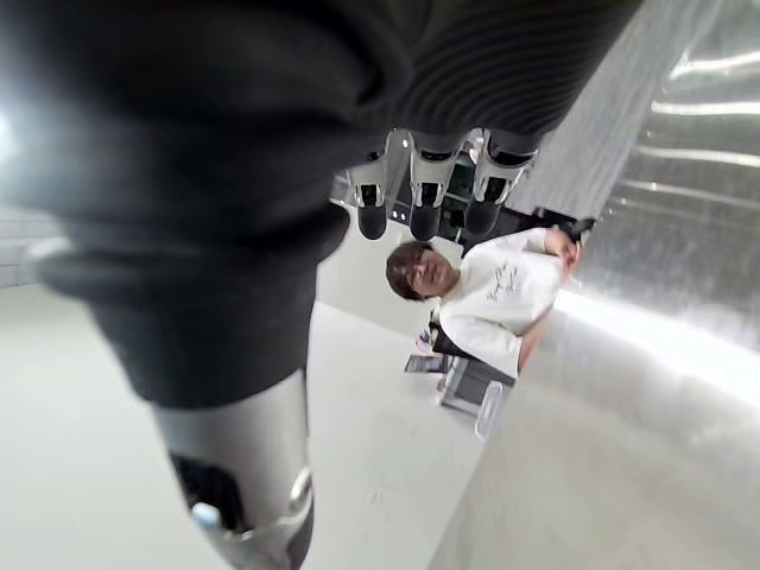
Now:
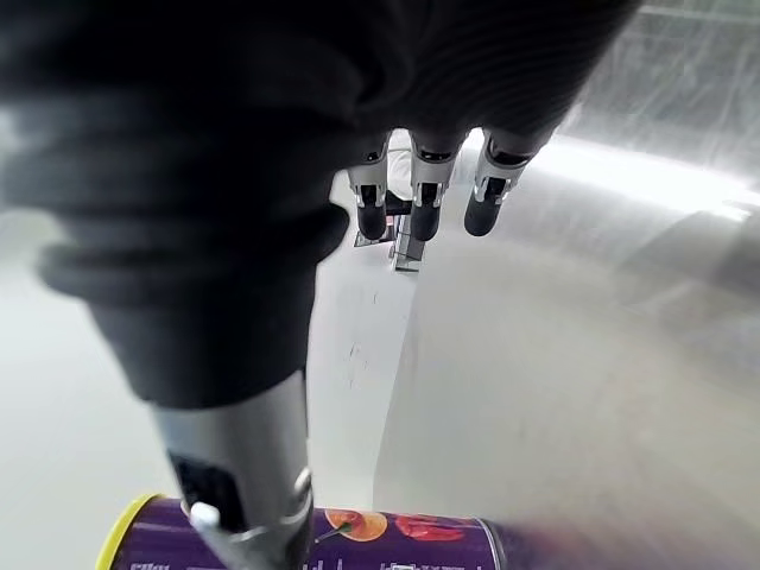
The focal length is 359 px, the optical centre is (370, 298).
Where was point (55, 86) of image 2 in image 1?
on the gripper
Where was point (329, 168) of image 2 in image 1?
on the gripper
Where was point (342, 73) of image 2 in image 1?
on the gripper
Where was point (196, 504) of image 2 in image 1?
on the gripper
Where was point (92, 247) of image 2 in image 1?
on the gripper
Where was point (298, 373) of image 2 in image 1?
on the gripper
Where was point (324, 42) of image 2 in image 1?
on the gripper
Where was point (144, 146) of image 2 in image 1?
on the gripper
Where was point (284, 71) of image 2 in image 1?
on the gripper
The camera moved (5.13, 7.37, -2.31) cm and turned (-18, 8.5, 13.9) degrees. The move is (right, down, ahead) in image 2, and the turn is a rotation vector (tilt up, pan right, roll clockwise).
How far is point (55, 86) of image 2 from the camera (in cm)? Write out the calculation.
Match in image 1: it moves with the camera, so can't triangulate
Depth by eye ≈ 4.0 cm
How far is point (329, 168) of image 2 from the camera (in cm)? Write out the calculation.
Match in image 1: it moves with the camera, so can't triangulate
Depth by eye ≈ 5.7 cm
